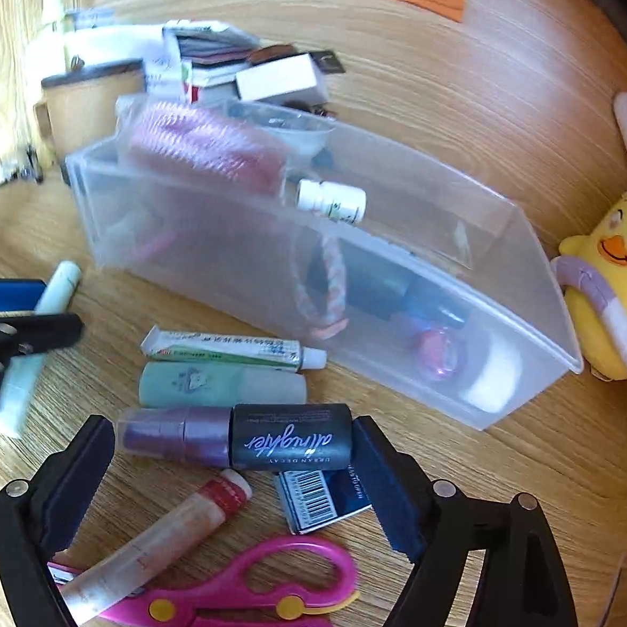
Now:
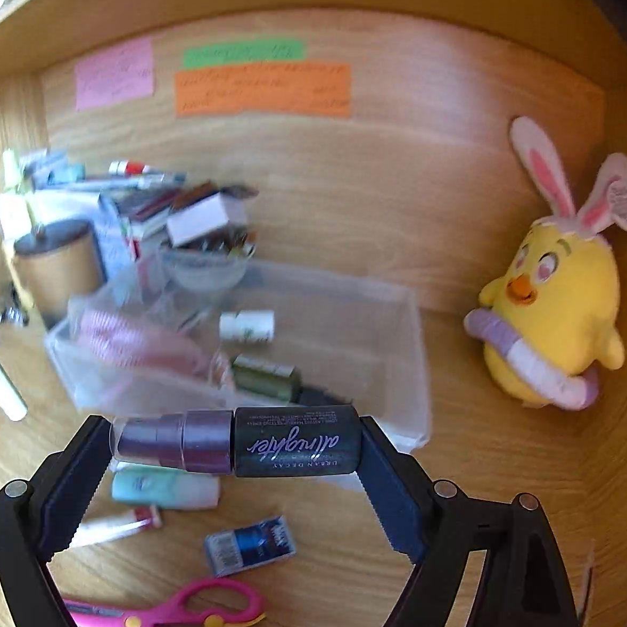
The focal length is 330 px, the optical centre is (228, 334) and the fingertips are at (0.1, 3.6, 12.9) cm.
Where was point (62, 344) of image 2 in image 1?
[92, 163]
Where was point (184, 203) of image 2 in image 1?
[261, 57]
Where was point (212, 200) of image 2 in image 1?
[295, 60]
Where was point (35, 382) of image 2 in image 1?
[45, 244]
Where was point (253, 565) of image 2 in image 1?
[350, 513]
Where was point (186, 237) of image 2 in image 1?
[258, 96]
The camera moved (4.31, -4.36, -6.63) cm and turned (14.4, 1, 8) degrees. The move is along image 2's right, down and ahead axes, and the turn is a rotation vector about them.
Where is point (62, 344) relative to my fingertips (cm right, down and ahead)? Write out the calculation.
Same point in image 1: (92, 163)
Lens distortion: too large to triangulate
Estimated depth ≈ 21.3 cm
Right of the camera ≈ -11.8 cm
Down from the camera ≈ 0.7 cm
Offset = (right, down, depth) − fingertips = (-11.8, 0.7, 21.3) − (0.1, 3.6, 12.9) = (-11.9, -2.9, 8.4) cm
Would the fingertips close on that exact spot? no
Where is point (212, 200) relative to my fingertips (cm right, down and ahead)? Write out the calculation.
Same point in image 1: (295, 60)
Lens distortion: too large to triangulate
Estimated depth ≈ 32.4 cm
Right of the camera ≈ -1.7 cm
Down from the camera ≈ -14.0 cm
Offset = (right, down, depth) − fingertips = (-1.7, -14.0, 32.4) − (0.1, 3.6, 12.9) = (-1.8, -17.6, 19.5) cm
Would the fingertips close on that exact spot? no
